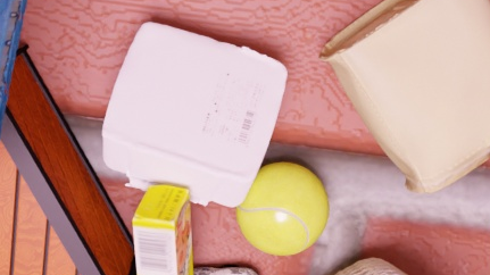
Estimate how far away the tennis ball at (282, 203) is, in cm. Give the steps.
Edges: (282, 161), (282, 256)
Actual size ≈ 6.7 cm
Size in pixels = 256 - 161 = 95 px
Focal length ≈ 1040 px
Distance from the camera = focal length · actual size / size in pixels = 1040 · 6.7 / 95 = 73.3 cm
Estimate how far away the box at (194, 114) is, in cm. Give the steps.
Edges: (111, 93), (271, 138)
Actual size ≈ 11.4 cm
Size in pixels = √((271 - 111)² + (138 - 93)²) = 166 px
Distance from the camera = focal length · actual size / size in pixels = 1040 · 11.4 / 166 = 71.4 cm
